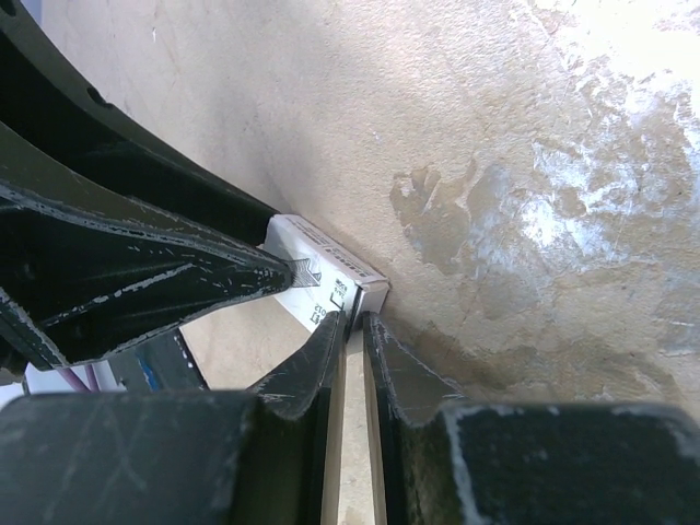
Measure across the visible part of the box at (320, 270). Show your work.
True span ≈ 3.2 cm
Opposite edges: (291, 312), (339, 245)
Apparent span = √((339 - 291)² + (312 - 245)²) = 82 px
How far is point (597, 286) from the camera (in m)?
0.106
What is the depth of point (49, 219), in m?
0.116
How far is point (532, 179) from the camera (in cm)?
11.4
